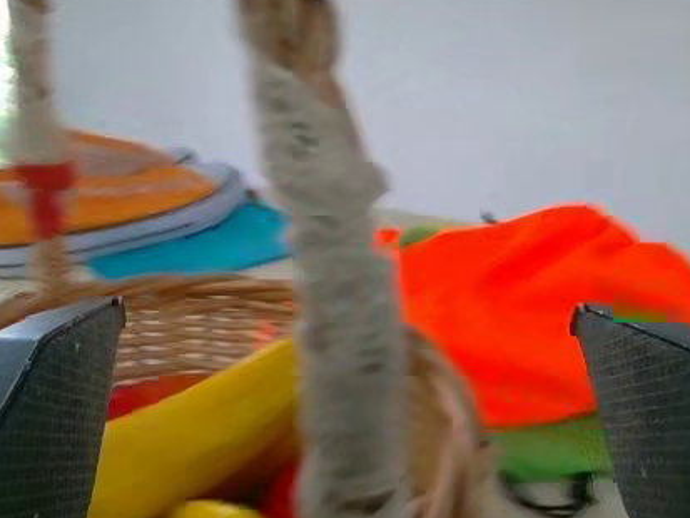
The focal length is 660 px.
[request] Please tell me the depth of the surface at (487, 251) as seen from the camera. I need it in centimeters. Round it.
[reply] Estimated at 42cm.
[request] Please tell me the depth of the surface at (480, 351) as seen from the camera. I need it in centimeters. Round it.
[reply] Estimated at 36cm.
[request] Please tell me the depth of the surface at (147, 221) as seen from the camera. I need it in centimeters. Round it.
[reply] Estimated at 59cm.
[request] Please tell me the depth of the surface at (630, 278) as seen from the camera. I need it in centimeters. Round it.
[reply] Estimated at 39cm.
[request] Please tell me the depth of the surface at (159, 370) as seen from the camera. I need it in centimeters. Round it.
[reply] Estimated at 28cm.
